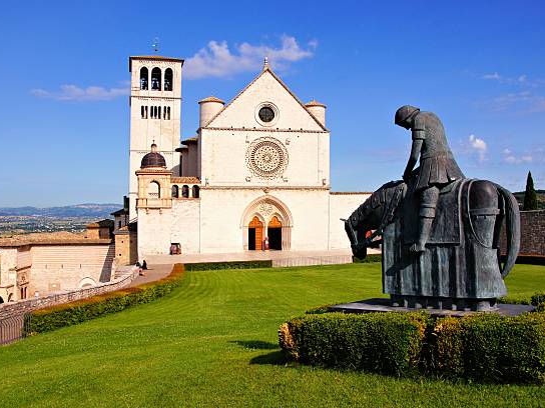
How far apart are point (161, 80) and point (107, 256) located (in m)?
21.0

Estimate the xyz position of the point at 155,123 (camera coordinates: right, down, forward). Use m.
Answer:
(-11.83, -8.18, 56.93)

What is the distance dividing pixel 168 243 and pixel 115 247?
4.22 meters

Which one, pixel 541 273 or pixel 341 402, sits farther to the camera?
pixel 541 273

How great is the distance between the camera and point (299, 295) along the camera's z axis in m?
23.6

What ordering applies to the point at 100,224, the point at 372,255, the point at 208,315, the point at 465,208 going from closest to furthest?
the point at 465,208 → the point at 208,315 → the point at 372,255 → the point at 100,224

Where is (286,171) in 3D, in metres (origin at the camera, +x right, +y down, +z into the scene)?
(1.19, -2.87, 49.75)

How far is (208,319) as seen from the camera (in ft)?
58.6

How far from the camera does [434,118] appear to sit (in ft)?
33.1

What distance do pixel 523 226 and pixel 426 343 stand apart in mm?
37911

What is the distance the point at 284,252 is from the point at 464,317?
1576 inches

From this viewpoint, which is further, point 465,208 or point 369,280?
point 369,280

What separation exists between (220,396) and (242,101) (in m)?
42.1

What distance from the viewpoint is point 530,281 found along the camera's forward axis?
26.3 meters

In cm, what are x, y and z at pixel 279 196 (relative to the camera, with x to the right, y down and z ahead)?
(57, -66, 4949)

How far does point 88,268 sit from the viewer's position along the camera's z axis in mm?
45280

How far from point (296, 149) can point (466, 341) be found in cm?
4266

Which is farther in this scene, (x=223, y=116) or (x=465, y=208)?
(x=223, y=116)

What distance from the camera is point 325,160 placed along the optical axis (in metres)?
50.3

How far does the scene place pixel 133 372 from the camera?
10.0m

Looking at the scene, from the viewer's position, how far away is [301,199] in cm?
5000

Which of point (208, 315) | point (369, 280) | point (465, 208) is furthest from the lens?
point (369, 280)

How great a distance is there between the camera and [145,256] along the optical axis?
145ft
